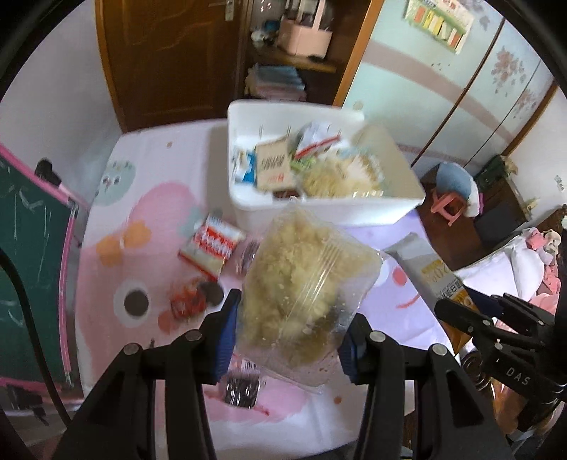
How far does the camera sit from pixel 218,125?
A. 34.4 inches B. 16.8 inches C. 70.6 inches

B

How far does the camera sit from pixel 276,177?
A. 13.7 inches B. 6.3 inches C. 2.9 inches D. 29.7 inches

A

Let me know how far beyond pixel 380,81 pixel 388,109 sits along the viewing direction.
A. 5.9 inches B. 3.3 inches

A

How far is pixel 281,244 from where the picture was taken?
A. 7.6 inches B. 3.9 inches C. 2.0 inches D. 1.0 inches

B

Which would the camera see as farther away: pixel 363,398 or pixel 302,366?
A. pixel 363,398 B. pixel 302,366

A

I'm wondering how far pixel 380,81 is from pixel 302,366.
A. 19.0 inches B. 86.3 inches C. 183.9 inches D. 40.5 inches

D

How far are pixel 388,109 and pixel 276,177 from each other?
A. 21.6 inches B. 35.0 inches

B

